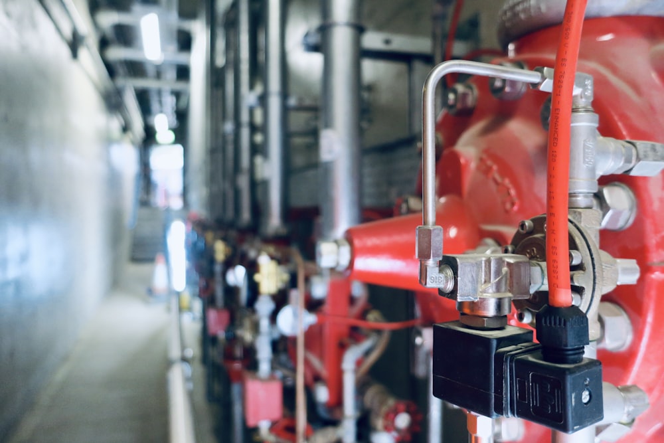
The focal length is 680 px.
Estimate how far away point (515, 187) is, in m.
0.371
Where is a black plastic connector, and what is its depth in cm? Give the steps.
Pixel: (513, 377)
Edges: (433, 352), (602, 405)
Apparent size = √((602 − 433)² + (405 − 352)²) = 177 px
Actual size ≈ 7.1 cm
Depth = focal length × actual size / apparent size = 680 × 7.1 / 177 = 27.3 cm
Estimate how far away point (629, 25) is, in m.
0.359
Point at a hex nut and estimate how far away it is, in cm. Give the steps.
Pixel: (614, 327)
Edges: (609, 302), (618, 351)
Apparent size = √((618 − 609)² + (351 − 302)²) = 50 px
Actual size ≈ 2.4 cm
Depth = focal length × actual size / apparent size = 680 × 2.4 / 50 = 32.6 cm
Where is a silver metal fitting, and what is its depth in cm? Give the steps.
Pixel: (489, 276)
Edges: (454, 276), (530, 276)
Apparent size = 530 − 454 = 76 px
Actual size ≈ 3.2 cm
Depth = focal length × actual size / apparent size = 680 × 3.2 / 76 = 28.6 cm
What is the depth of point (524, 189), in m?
0.367
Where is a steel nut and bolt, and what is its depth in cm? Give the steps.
Pixel: (617, 206)
Edges: (615, 182), (619, 230)
Apparent size = √((619 − 615)² + (230 − 182)²) = 48 px
Actual size ≈ 2.3 cm
Depth = focal length × actual size / apparent size = 680 × 2.3 / 48 = 32.6 cm
